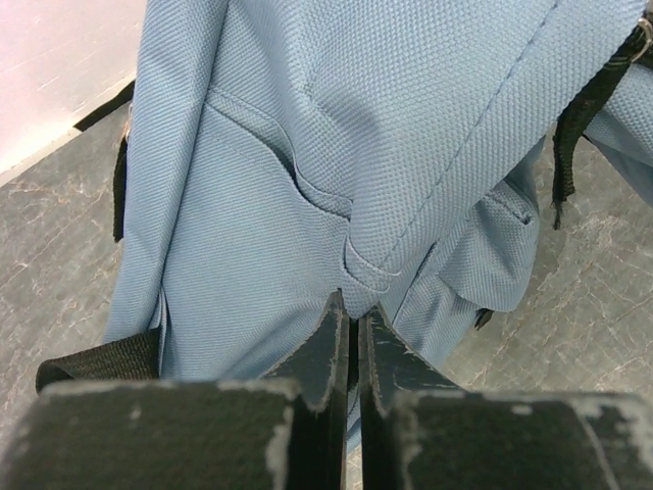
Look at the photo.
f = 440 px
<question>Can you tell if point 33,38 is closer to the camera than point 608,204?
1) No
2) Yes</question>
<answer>1)</answer>
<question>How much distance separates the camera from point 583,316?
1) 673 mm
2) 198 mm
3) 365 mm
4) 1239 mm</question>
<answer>3)</answer>
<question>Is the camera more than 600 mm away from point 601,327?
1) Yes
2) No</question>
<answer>2)</answer>
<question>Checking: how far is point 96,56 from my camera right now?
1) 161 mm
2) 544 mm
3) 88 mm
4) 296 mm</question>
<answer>2)</answer>
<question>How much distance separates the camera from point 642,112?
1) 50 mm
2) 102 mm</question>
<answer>2)</answer>
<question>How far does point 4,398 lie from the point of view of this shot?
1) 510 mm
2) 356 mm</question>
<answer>1)</answer>
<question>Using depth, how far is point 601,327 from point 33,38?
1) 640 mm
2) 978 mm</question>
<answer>1)</answer>
